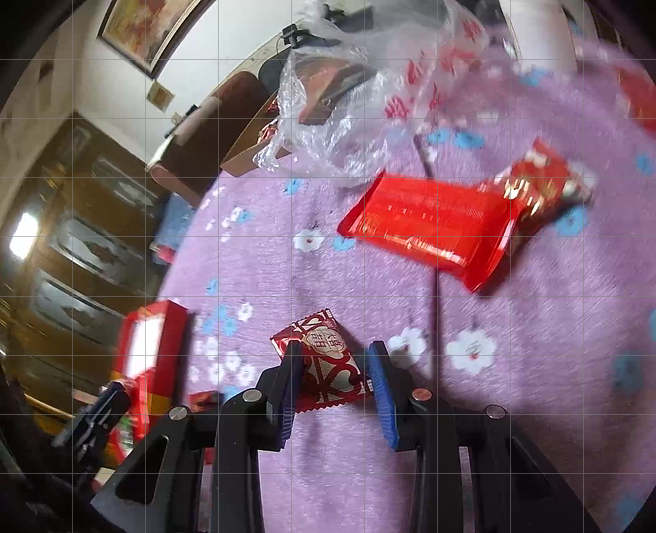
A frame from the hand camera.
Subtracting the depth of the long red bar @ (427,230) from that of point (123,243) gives 206 cm.
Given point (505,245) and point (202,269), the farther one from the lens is point (202,269).
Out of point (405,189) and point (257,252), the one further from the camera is point (257,252).
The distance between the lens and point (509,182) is 11 cm.
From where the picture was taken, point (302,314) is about 17 cm away.
